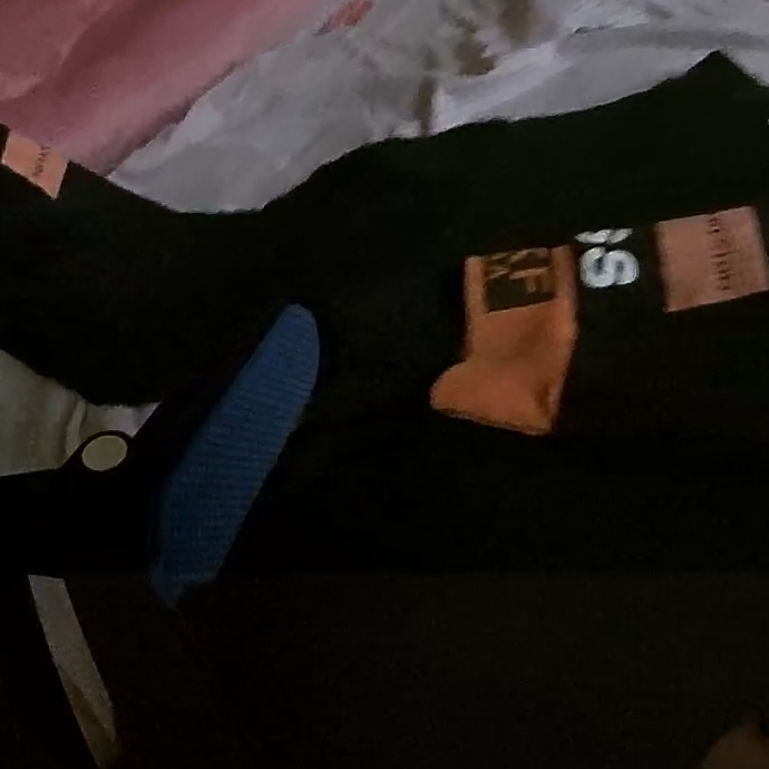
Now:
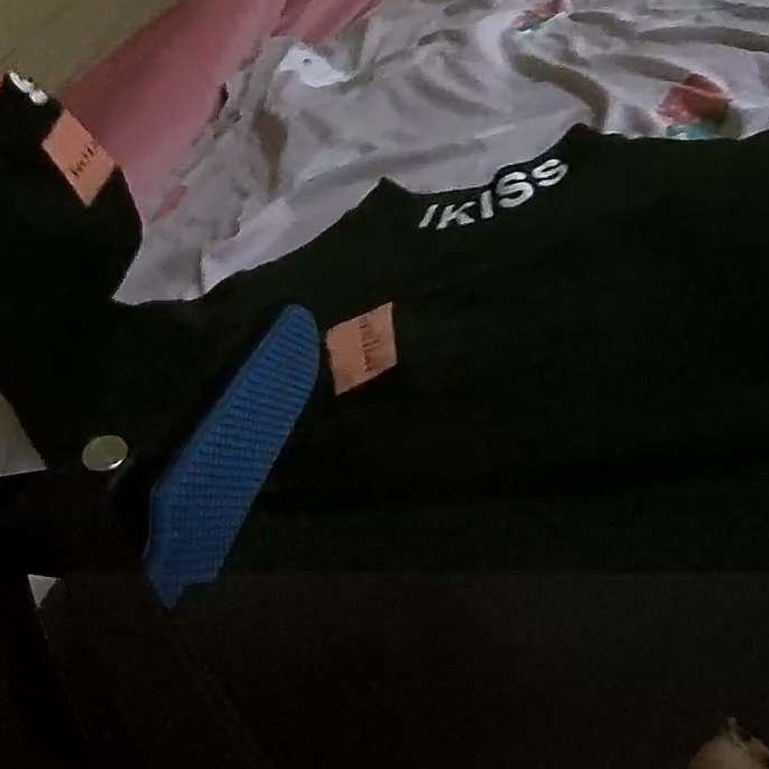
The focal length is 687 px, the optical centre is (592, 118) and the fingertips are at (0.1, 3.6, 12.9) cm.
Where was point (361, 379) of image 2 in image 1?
[712, 298]
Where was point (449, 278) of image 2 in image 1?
out of view
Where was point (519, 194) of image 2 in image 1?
out of view
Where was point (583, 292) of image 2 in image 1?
out of view
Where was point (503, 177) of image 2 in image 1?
out of view
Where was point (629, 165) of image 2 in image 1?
out of view
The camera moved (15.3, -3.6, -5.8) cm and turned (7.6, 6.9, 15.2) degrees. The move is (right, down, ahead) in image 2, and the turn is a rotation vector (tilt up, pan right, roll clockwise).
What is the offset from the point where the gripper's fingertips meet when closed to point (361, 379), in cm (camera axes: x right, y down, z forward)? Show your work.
Match in image 1: (712, 298)
Lens distortion: too large to triangulate
Depth by eye: about 30.4 cm
Right of the camera: about -11.3 cm
Down from the camera: about 12.7 cm
Offset = (right, down, depth) - fingertips = (-11.3, 12.7, 30.4) - (0.1, 3.6, 12.9) = (-11.4, 9.1, 17.5) cm
Between the fingers? no
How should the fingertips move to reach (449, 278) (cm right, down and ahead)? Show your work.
Match in image 1: out of view, so can't triangulate
Depth by eye: about 34.6 cm
Right of the camera: about -7.5 cm
Down from the camera: about 8.3 cm
Offset = (right, down, depth) - fingertips = (-7.5, 8.3, 34.6) - (0.1, 3.6, 12.9) = (-7.6, 4.7, 21.7) cm
Between the fingers? no
